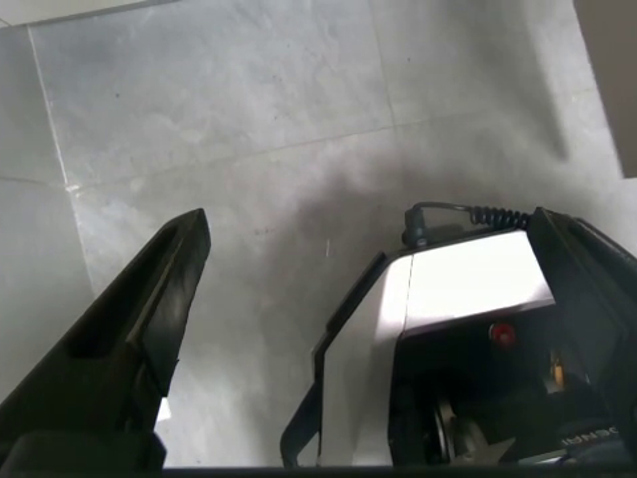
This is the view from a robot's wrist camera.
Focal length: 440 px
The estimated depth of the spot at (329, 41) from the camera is 710 mm.
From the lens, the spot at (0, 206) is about 590 mm away.
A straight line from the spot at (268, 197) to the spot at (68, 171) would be 328 mm long.
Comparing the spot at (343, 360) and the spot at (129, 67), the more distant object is the spot at (129, 67).
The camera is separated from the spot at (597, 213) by 743 mm.
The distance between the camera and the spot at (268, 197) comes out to 730 mm.
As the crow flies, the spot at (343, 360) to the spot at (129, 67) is 567 mm.
